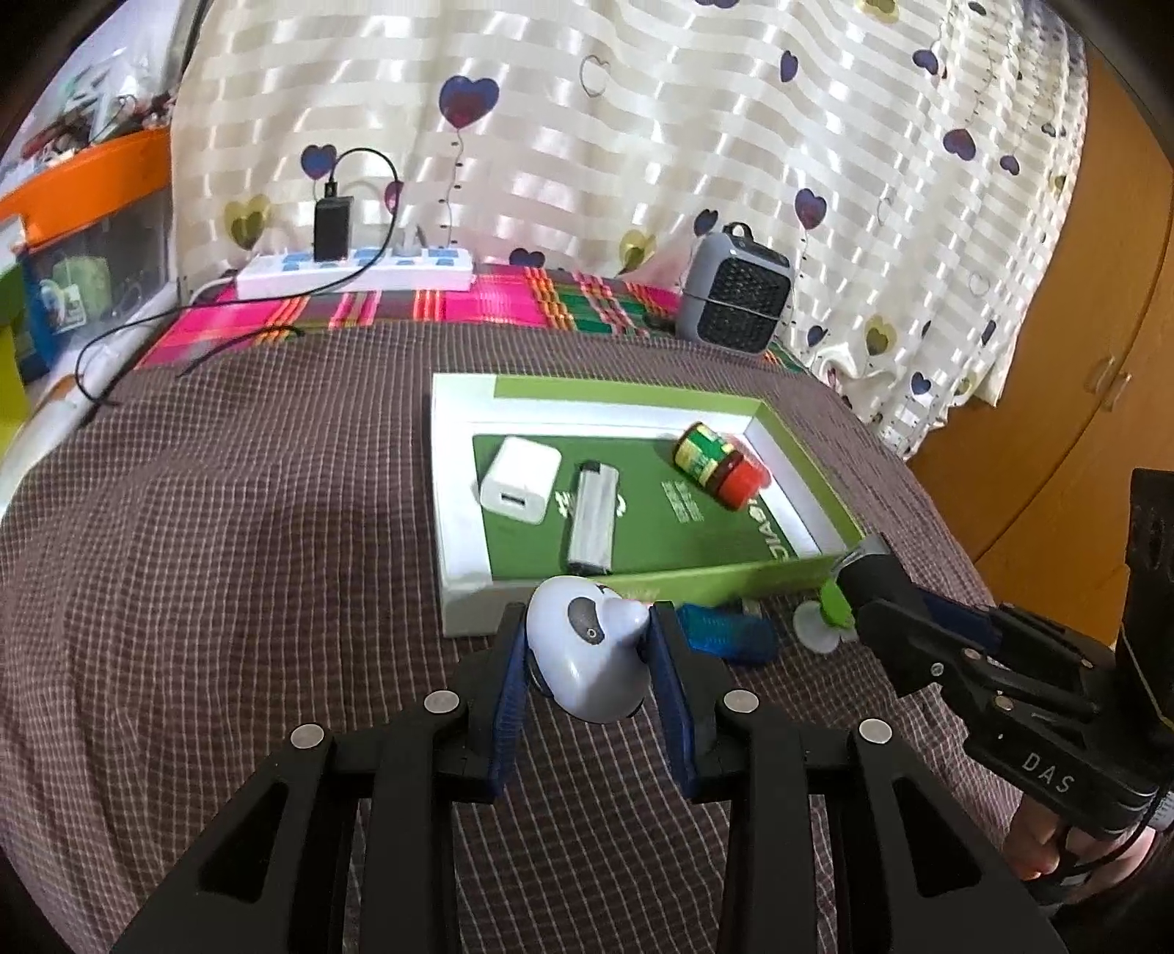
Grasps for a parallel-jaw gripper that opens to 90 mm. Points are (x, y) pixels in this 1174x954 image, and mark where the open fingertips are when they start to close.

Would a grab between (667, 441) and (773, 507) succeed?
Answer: Yes

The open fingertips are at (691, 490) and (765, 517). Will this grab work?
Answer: No

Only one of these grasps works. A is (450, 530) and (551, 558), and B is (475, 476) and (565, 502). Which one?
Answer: B

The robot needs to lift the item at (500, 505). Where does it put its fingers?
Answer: [[473, 472], [569, 504]]

